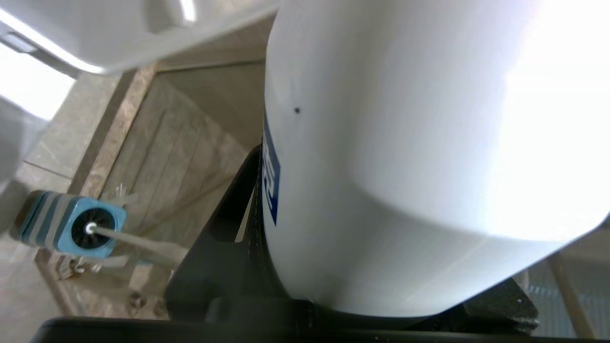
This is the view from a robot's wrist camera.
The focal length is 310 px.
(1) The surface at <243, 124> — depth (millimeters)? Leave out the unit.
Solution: 1033
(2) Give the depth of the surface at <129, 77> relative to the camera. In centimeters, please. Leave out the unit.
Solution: 75.0
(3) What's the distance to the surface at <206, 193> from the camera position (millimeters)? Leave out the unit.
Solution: 1040
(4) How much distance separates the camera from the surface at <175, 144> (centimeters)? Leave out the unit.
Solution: 90.5
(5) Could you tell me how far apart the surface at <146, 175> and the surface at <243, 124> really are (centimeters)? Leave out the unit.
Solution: 35.0
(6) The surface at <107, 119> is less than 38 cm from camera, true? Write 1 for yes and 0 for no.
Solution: 0
